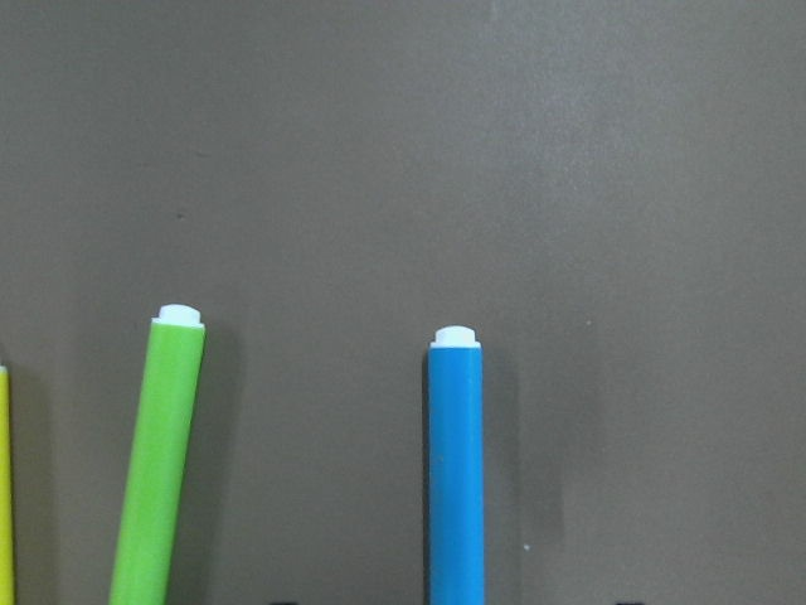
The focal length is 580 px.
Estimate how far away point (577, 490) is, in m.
0.177
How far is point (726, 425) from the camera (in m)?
0.178
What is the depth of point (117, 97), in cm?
19.2
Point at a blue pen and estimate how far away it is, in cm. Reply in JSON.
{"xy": [455, 353], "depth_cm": 17.0}
